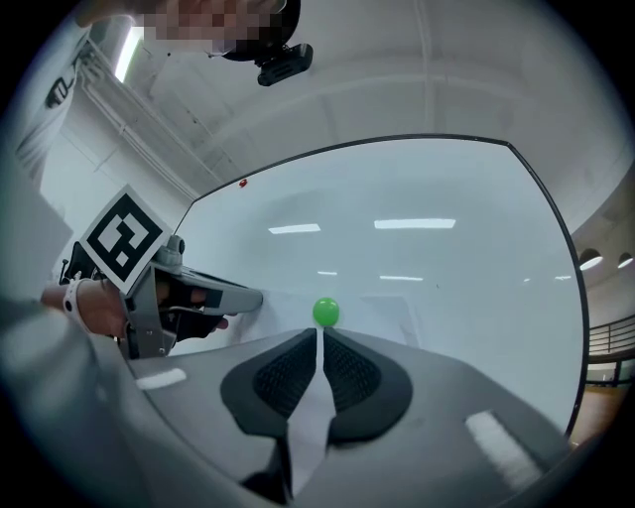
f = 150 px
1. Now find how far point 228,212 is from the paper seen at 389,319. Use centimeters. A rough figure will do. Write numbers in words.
forty-one centimetres
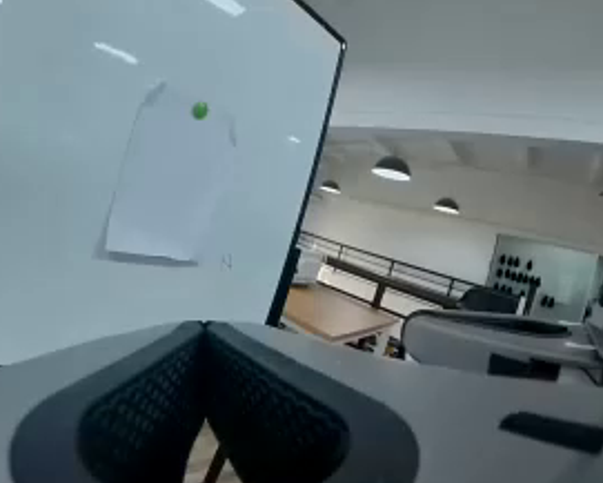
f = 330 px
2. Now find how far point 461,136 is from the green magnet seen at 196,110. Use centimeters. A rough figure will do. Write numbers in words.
two hundred sixty centimetres
